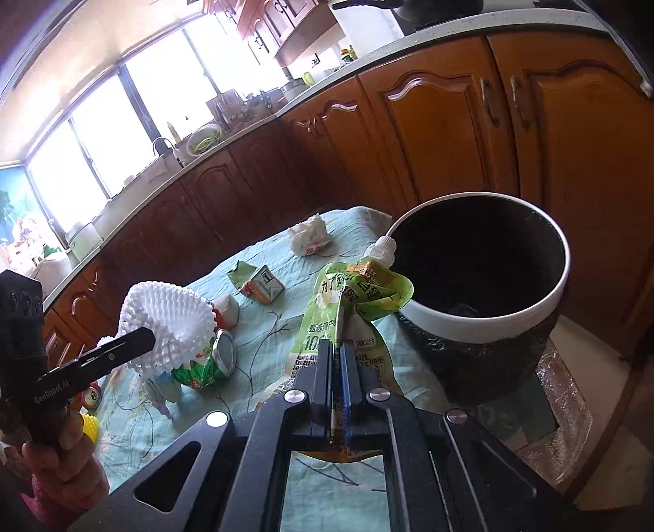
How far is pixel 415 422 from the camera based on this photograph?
0.07m

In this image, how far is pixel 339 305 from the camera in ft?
0.43

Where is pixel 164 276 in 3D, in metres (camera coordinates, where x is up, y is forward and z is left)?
(0.029, 1.387, 1.089)

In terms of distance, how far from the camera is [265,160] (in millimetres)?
1399

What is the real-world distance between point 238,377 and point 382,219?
356 millimetres

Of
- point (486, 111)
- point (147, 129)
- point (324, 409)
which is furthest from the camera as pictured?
point (147, 129)

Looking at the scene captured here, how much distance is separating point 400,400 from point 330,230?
35.2 centimetres

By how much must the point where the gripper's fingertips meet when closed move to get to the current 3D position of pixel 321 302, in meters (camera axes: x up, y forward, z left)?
(0.024, 0.014, 0.007)

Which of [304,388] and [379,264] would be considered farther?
[379,264]

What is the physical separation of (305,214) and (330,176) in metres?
0.44

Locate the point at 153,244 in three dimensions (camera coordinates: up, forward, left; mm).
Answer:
(230, 1278, 1111)

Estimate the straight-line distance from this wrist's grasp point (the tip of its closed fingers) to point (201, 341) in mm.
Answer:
121

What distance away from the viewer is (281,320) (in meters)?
0.29

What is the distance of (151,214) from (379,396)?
164.3cm

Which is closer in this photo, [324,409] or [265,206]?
[324,409]

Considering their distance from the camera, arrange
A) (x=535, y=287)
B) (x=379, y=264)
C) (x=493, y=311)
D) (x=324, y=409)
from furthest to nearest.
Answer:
(x=493, y=311) → (x=535, y=287) → (x=379, y=264) → (x=324, y=409)

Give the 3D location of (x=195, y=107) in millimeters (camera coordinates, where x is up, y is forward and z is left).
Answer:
(1411, 1462, 1103)

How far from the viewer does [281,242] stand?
0.47 metres

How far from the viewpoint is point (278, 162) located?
1.44m

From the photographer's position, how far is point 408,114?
0.57 metres

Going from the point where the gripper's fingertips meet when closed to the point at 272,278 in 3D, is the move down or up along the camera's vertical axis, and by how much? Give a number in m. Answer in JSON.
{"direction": "up", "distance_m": 0.039}

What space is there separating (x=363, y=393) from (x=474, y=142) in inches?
24.18

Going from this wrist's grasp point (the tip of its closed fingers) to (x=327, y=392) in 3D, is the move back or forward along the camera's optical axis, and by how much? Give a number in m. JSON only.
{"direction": "back", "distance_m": 0.044}

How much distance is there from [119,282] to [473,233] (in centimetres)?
177.1

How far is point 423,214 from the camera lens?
292 mm

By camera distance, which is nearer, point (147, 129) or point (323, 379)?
point (323, 379)

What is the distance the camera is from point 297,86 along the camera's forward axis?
4.188 ft
